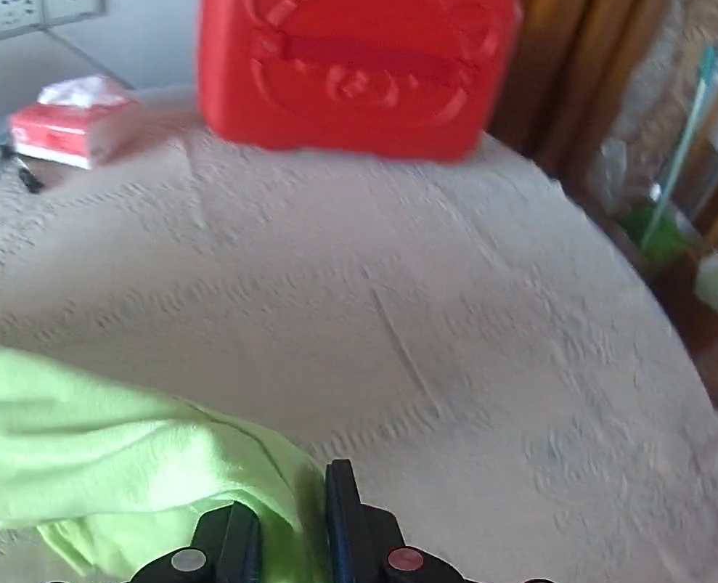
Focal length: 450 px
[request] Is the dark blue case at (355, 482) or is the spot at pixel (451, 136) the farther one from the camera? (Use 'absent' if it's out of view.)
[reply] absent
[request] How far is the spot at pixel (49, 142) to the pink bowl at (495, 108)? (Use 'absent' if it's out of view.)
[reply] absent
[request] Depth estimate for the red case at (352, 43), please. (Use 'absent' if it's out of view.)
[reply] 35.2cm.
